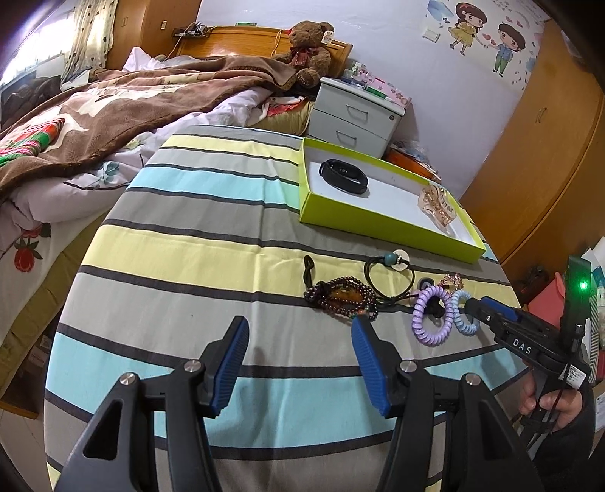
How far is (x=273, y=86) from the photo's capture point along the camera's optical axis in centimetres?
75.2

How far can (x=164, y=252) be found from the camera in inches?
6.19

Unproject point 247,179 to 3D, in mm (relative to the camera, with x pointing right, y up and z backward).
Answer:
(-57, 90, -243)

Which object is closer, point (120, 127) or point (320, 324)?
point (320, 324)

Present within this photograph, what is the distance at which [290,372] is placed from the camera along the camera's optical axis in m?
0.131

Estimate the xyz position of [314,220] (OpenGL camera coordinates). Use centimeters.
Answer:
(1.4, 3.7, -21.8)

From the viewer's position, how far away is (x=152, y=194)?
190 millimetres

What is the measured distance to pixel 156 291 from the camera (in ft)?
0.449

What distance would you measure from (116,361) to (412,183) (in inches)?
16.97

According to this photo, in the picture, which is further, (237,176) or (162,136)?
(162,136)

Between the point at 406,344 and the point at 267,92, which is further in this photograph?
the point at 267,92

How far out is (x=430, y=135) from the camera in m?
1.114

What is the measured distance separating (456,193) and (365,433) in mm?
1626

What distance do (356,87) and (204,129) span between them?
0.925 meters

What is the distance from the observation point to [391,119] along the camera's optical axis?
0.810 meters

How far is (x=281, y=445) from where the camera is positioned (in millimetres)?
100

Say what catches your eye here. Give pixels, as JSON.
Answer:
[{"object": "wooden wardrobe", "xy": [548, 159]}, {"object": "brown blanket", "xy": [113, 98]}, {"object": "bead bracelet", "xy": [342, 297]}]

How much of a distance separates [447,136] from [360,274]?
144.4 centimetres
